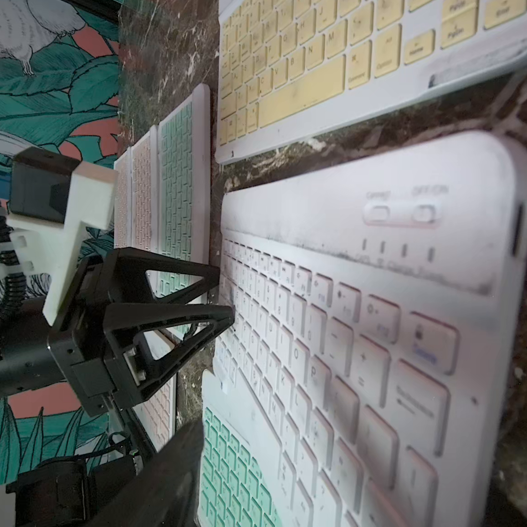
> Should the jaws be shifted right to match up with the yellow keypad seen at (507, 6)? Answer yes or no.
Yes
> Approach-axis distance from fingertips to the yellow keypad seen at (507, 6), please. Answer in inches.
2.8 inches
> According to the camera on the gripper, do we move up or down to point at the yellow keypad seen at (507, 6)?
Up
